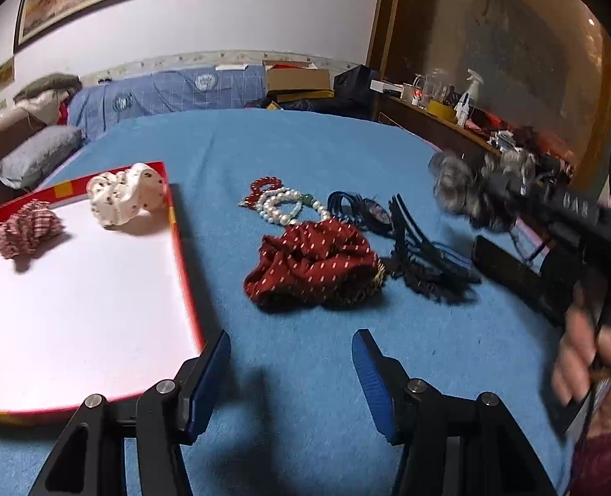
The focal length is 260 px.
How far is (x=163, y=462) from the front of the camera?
39mm

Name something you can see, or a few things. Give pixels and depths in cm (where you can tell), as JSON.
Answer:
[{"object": "tray", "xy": [145, 280], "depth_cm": 16.3}, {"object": "bed", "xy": [294, 153], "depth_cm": 40.1}, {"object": "bracelets", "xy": [281, 204]}]

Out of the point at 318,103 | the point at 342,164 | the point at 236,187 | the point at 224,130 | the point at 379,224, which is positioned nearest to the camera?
the point at 379,224

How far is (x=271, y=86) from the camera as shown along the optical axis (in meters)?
1.188

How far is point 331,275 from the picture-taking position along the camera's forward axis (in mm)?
153

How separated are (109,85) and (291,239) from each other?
200.0 centimetres

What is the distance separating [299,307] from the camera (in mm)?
179

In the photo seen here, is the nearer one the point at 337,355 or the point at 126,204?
the point at 337,355

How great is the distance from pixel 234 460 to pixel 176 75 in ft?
6.098

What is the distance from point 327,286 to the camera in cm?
15.5

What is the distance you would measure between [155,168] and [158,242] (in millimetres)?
120

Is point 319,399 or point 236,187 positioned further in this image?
point 236,187

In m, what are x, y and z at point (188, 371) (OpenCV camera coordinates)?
(-0.041, 0.043, 0.077)

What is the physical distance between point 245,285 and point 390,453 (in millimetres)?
137

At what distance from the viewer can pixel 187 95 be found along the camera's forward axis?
1294 mm

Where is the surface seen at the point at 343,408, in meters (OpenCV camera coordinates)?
(0.023, 0.090, 0.127)

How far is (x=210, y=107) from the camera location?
1.352 meters

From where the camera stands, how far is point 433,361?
0.156 m
